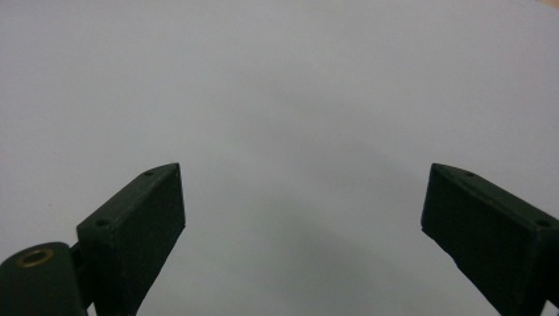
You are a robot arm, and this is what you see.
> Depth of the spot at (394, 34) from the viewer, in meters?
0.225 meters.
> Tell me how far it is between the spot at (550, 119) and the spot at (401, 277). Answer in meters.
0.175 meters.
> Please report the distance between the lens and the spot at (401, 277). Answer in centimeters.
13.6 centimeters.
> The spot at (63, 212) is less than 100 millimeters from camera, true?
No.
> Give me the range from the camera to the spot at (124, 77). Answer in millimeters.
171 millimeters.
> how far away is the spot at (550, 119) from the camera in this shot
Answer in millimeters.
204 millimeters.
